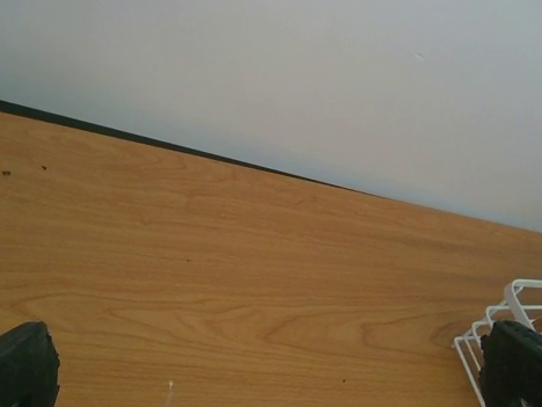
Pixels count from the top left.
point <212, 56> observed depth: 17.5 in
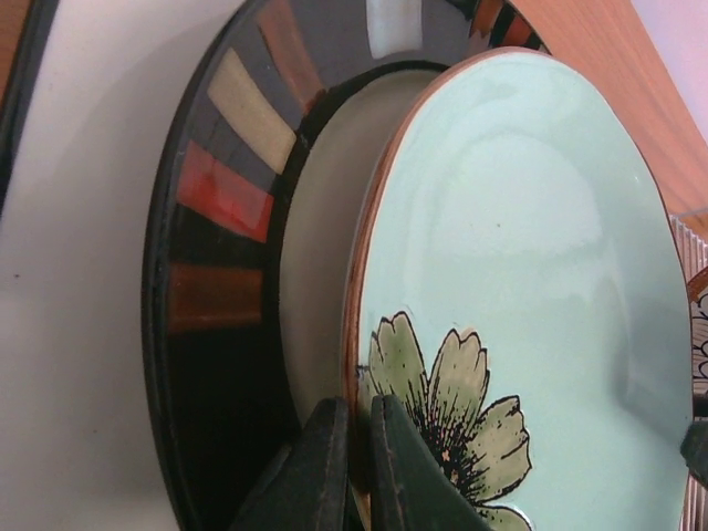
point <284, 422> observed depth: 4.2 in
